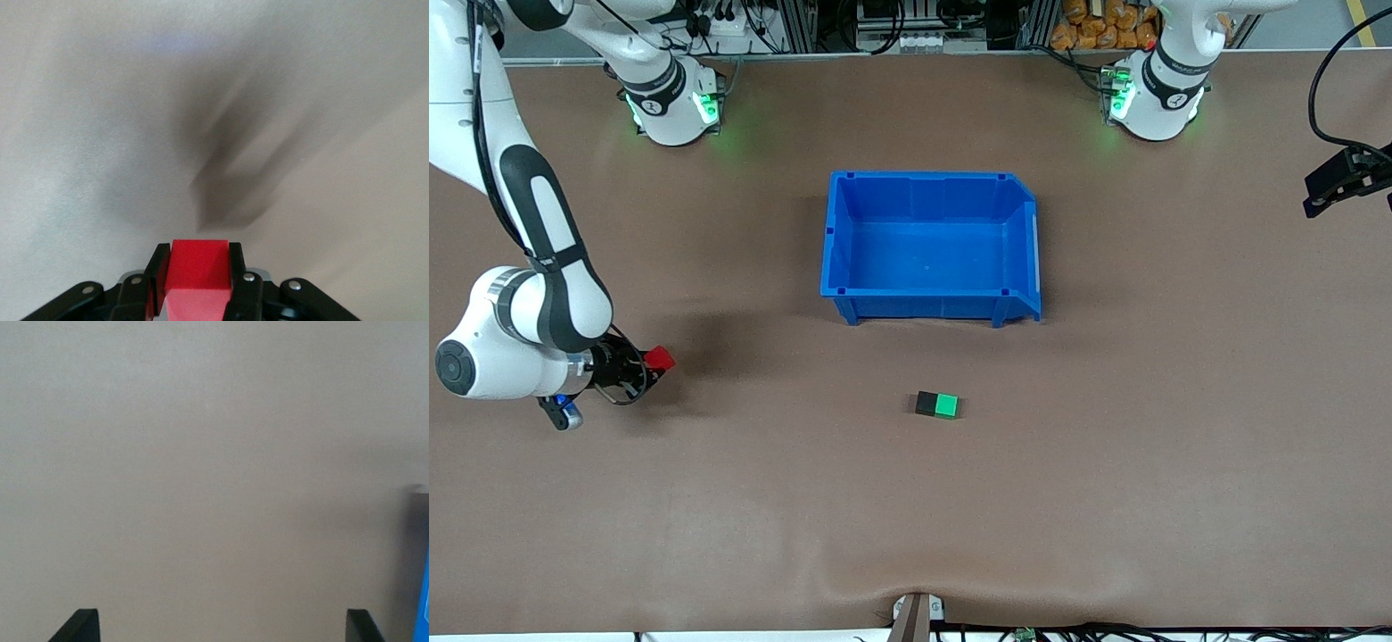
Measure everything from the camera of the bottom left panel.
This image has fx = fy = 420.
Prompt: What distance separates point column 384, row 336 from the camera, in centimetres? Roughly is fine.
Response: Its depth is about 56cm.

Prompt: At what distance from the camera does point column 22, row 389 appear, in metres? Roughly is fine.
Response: Its depth is about 0.64m.

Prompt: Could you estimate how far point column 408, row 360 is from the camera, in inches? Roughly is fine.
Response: Point column 408, row 360 sits about 22in away.

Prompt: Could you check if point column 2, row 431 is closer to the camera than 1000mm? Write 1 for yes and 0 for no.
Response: 1

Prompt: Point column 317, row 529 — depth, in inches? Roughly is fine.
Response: It's 25in away.

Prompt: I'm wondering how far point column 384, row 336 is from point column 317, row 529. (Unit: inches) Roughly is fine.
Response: That's roughly 12in.

